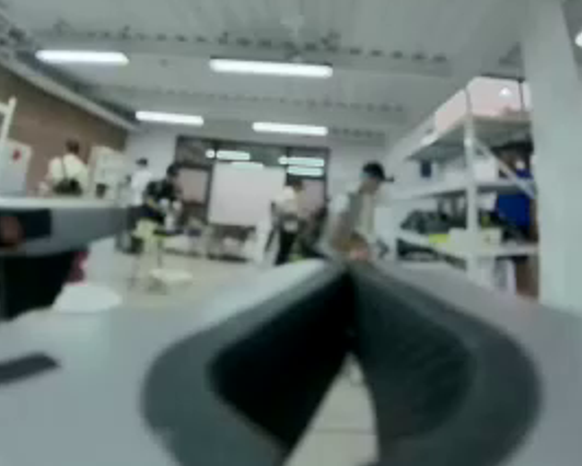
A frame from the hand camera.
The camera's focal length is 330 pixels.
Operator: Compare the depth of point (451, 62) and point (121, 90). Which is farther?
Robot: Point (121, 90).
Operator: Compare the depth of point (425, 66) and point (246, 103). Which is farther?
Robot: Point (246, 103).
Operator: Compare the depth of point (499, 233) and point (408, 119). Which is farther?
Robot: Point (408, 119).
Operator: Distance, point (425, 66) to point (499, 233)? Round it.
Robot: 2.0 m.
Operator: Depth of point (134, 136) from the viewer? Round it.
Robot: 5.6 m.
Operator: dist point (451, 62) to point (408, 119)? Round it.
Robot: 2.0 m.
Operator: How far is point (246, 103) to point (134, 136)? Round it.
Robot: 2.2 m.
